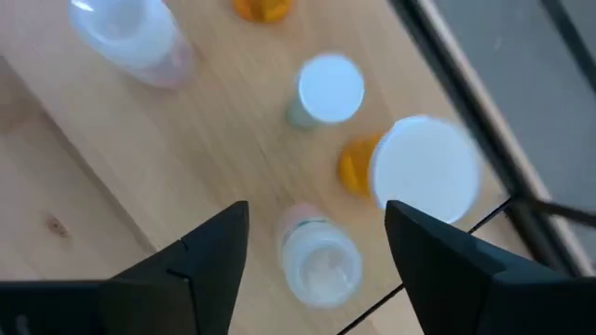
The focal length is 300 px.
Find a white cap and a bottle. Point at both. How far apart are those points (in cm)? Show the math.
White cap: pixel (425, 168), depth ≈ 11.6 cm
Bottle: pixel (128, 29), depth ≈ 11.2 cm
Offset in the image plane ≈ 12.3 cm
Depth offset = 11.6 - 11.2 = 0.4 cm
Total distance = √(offset in the image plane² + depth offset²) = √(12.3² + 0.4²) = 12.3 cm
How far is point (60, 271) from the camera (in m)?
0.204
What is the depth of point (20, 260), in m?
0.201
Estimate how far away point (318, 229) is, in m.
0.128
